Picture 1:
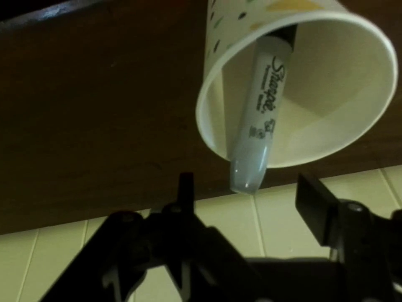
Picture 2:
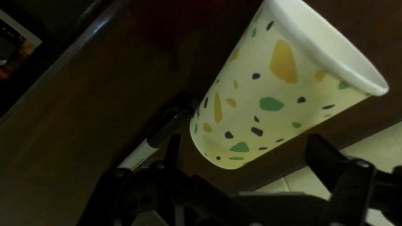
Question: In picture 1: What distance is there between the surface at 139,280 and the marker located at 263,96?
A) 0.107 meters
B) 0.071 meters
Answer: A

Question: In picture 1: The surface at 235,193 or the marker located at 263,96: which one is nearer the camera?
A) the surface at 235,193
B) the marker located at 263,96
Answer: B

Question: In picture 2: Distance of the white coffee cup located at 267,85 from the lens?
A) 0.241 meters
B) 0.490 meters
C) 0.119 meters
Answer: C

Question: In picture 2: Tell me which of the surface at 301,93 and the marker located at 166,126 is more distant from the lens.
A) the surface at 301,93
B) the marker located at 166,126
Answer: B

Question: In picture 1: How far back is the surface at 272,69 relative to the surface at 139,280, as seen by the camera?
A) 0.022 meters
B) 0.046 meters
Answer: B

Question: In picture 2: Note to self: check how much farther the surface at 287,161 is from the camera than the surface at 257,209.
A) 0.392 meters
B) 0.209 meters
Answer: B

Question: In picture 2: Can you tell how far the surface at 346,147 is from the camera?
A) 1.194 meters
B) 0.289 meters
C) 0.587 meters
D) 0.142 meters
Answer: B

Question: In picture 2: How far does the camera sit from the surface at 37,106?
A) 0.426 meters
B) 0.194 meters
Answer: B

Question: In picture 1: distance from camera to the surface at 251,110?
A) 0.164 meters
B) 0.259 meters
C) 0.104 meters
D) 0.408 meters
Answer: A

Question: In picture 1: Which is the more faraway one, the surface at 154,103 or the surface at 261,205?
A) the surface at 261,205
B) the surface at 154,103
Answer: A

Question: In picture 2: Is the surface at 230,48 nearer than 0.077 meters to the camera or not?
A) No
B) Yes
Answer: A

